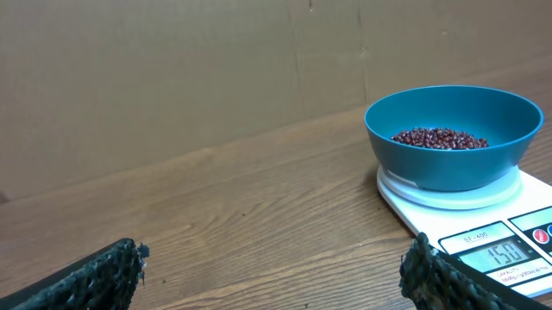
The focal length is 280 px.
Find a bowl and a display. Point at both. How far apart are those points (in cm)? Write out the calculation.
Bowl: at (487, 112), depth ≈ 33.5 cm
Display: at (495, 257), depth ≈ 24.1 cm
Offset across the image ≈ 15.5 cm
Depth offset = 33.5 - 24.1 = 9.4 cm
Straight-line distance = √(offset across the image² + depth offset²) = √(15.5² + 9.4²) = 18.1 cm
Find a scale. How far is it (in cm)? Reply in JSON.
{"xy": [486, 224], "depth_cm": 26.6}
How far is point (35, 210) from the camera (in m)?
0.531
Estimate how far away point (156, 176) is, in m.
0.548
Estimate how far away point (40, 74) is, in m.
0.499
